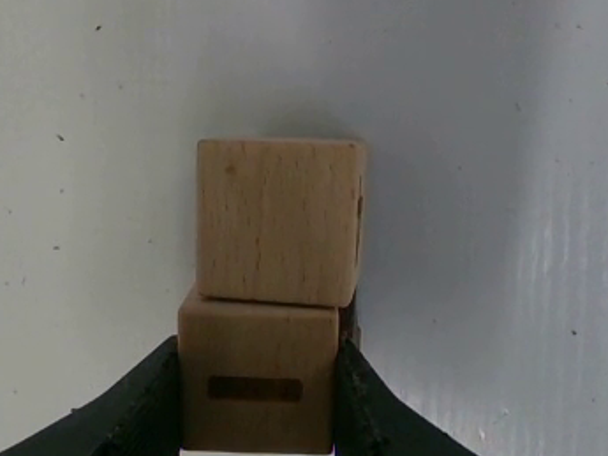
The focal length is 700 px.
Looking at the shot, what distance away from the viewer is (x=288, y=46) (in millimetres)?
180

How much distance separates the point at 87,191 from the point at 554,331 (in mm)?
132

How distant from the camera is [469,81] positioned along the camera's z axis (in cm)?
17.5

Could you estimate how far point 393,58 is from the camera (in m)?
0.18

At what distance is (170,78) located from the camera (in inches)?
7.33

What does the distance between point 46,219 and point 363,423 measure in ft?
0.43

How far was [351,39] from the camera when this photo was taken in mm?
178

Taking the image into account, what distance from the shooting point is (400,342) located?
0.19 meters

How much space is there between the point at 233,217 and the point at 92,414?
0.146 feet

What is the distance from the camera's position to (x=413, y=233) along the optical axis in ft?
0.60

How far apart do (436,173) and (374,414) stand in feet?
0.30

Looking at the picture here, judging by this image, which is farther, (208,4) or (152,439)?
(208,4)

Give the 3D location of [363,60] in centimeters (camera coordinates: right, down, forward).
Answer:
(1.5, -4.2, 17.8)

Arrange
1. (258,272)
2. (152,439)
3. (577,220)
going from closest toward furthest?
(152,439)
(258,272)
(577,220)

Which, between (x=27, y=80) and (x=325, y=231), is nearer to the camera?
(x=325, y=231)

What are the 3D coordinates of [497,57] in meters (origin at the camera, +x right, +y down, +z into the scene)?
(0.047, -0.041, 0.173)

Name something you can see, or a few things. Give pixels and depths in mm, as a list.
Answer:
- light tan cube [256,395]: 132 mm

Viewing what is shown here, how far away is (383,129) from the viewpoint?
17.9 cm
